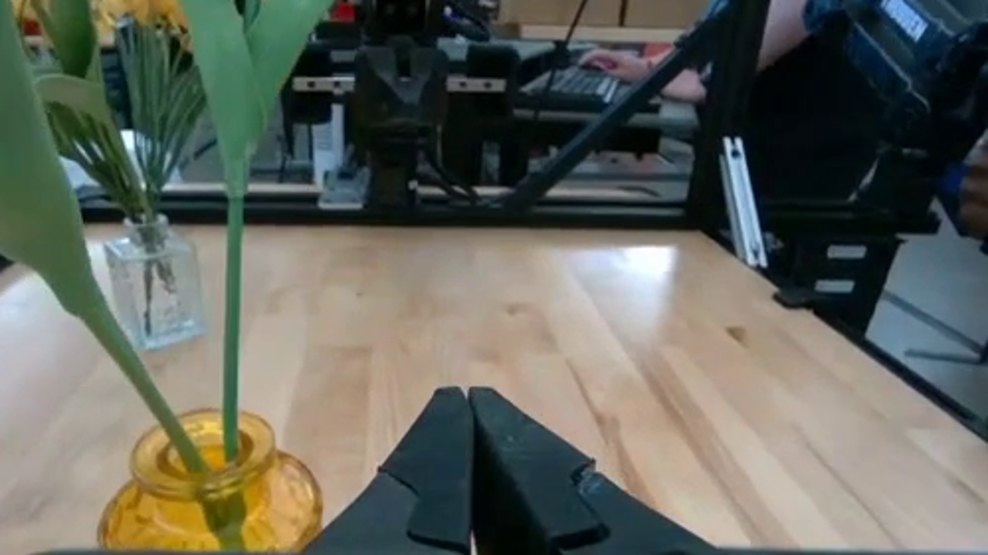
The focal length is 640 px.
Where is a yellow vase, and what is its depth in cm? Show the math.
Pixel: (236, 508)
Edges: (134, 479), (316, 483)
Span in pixels = √((316 - 134)² + (483 - 479)²) = 182 px
Real span ≈ 6.2 cm
Distance = focal length × real span / span in pixels = 640 × 6.2 / 182 = 21.8 cm
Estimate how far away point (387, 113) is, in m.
0.48
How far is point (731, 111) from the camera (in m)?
0.69
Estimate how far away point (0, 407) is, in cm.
39.4
